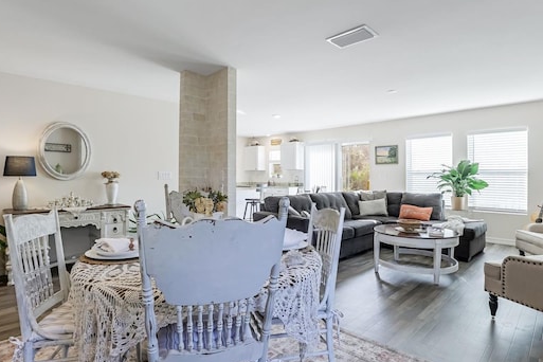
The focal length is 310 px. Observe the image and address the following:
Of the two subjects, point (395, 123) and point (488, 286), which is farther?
point (395, 123)

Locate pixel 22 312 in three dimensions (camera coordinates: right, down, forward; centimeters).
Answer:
(-114, 60, 141)

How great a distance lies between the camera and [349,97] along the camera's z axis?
16.4ft

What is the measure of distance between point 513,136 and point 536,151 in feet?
1.43

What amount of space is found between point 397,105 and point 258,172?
485cm

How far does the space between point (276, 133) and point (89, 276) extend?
8090 mm

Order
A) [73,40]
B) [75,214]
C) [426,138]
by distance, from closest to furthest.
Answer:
[73,40], [75,214], [426,138]

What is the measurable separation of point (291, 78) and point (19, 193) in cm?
354

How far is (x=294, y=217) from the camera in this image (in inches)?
172

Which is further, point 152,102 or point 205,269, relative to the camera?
point 152,102

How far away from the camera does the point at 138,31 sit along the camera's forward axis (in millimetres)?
2728

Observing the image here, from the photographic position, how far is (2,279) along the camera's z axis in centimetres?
353

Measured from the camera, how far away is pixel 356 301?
3.00 metres

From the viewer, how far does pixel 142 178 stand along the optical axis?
15.8 feet

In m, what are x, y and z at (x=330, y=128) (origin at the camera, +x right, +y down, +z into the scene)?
(1.53, -1.35, 8.01)

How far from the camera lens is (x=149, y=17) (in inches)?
98.4

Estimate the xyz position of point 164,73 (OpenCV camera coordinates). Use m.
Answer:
(-1.30, -1.31, 3.79)

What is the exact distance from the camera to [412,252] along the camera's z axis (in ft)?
15.3

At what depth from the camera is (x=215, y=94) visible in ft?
12.5

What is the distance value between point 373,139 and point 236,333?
22.4 ft

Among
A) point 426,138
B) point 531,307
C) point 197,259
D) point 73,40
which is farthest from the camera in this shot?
point 426,138

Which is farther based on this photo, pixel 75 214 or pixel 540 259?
pixel 75 214

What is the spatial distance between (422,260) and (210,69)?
3.78 metres
